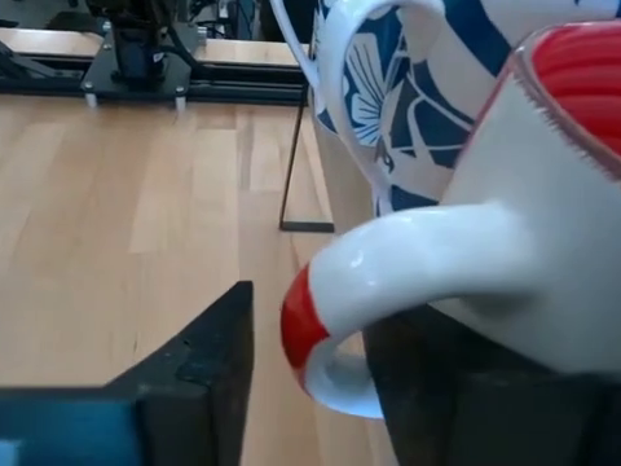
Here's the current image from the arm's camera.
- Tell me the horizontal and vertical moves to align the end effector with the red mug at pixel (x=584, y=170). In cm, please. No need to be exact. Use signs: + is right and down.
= [3, -4]
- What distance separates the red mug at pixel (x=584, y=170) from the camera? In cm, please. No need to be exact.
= 5
